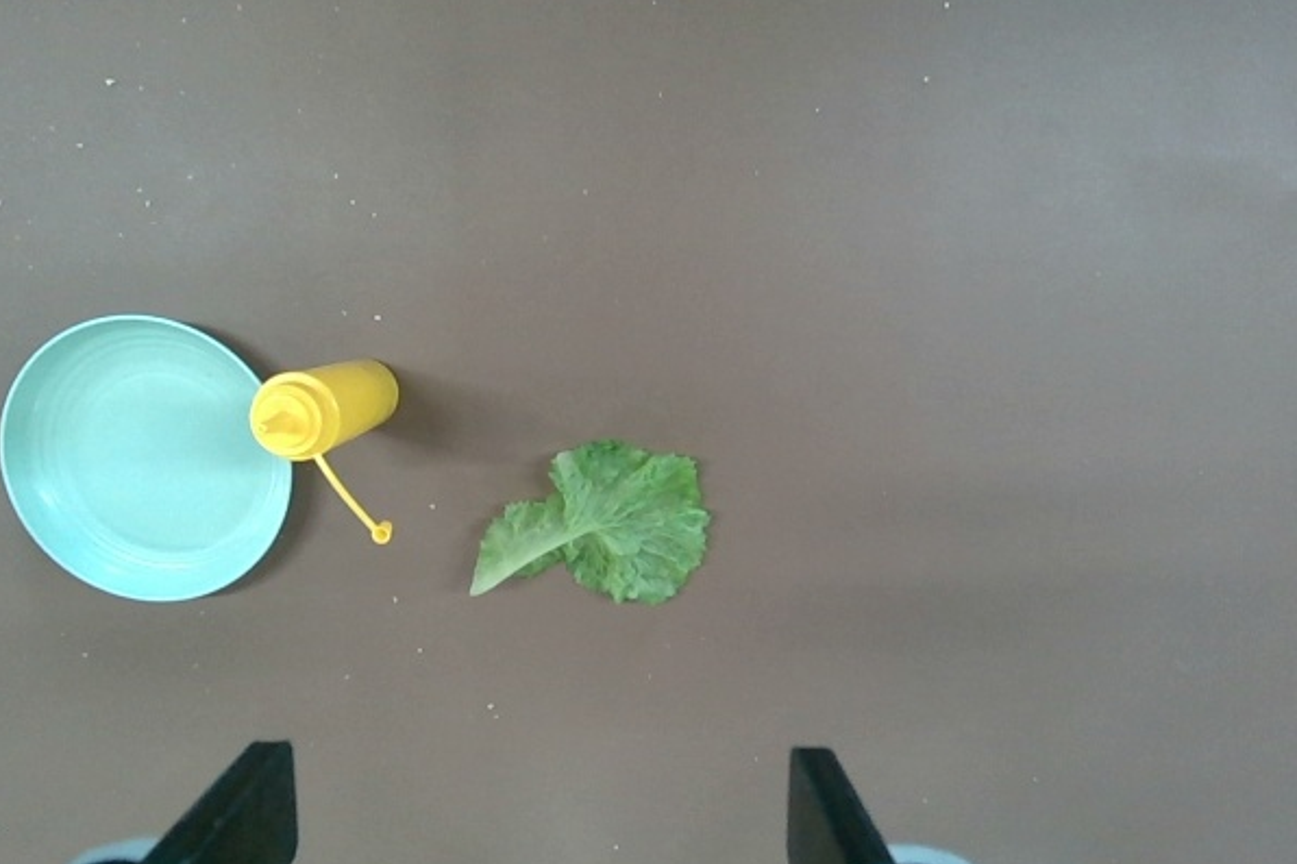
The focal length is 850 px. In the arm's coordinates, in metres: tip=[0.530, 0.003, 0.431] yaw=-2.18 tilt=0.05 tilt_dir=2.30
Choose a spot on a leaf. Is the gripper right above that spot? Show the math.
Leaf: pixel (627, 521)
Where the gripper would land: (591, 447)
Offset right in the picture ≈ 0.024 m
Offset up in the picture ≈ -0.050 m
Picture right, in the arm's axes = (cos(yaw), sin(yaw)) = (cos(-2.18), sin(-2.18)) = (-0.572, -0.820)
Picture up, in the arm's axes = (-sin(yaw), cos(yaw)) = (0.820, -0.572)
Move = offset right · picture right + offset up · picture up = 0.024 · (-0.572, -0.820) + (-0.050) · (0.820, -0.572) = (-0.055, 0.009) m
Goal = tip + move = (0.530, 0.003) + (-0.055, 0.009) = (0.475, 0.012) m
Distance to move = √((-0.055)² + 0.009²) = 0.056 m
Lined up (within 0.02 m)? 0.056 ≥ 0.02, so no
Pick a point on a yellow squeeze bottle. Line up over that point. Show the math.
Yellow squeeze bottle: pixel (307, 412)
Where the gripper would land: (591, 447)
Offset right in the picture ≈ -0.143 m
Offset up in the picture ≈ 0.041 m
Picture right, in the arm's axes = (cos(yaw), sin(yaw)) = (cos(-2.18), sin(-2.18)) = (-0.572, -0.820)
Picture up, in the arm's axes = (-sin(yaw), cos(yaw)) = (0.820, -0.572)
Move = offset right · picture right + offset up · picture up = -0.143 · (-0.572, -0.820) + 0.041 · (0.820, -0.572) = (0.115, 0.094) m
Goal = tip + move = (0.530, 0.003) + (0.115, 0.094) = (0.645, 0.097) m
Distance to move = √(0.115² + 0.094²) = 0.149 m
Lined up before moving (within 0.02 m)? 0.149 ≥ 0.02, so no
